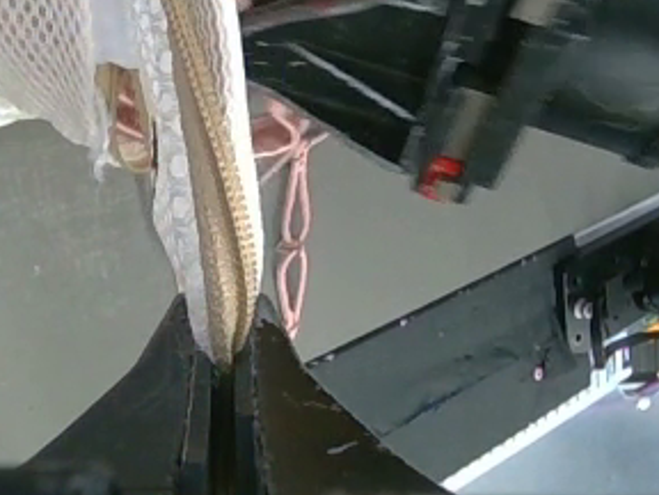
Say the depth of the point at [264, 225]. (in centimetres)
44.5 centimeters
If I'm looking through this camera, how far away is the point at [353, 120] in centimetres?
28.4 centimeters
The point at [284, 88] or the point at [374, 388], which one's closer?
the point at [284, 88]
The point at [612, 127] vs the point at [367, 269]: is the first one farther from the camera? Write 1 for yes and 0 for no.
0
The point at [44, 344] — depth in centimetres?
38.3 centimeters
